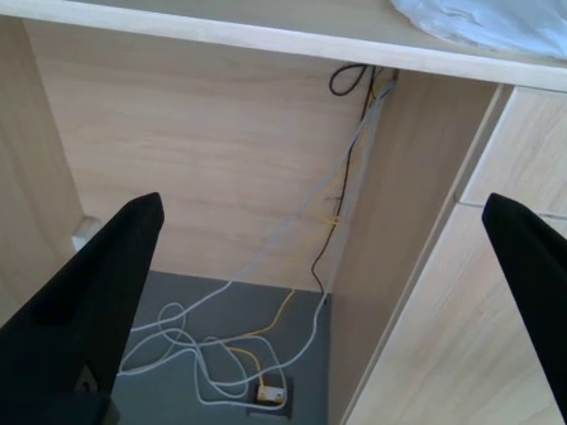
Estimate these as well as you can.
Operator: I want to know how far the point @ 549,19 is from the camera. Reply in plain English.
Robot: That's 32.1 centimetres.
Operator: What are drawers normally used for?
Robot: Drawers are normally used for storing things.
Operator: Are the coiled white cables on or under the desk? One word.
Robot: Under
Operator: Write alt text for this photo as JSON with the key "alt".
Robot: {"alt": "Loose cables hanging and coiled in the space under a pale wooden desk"}
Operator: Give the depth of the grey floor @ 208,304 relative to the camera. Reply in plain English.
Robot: Maybe 124.6 centimetres.
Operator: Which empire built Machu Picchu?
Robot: Machu Picchu was built by the Inca Empire.
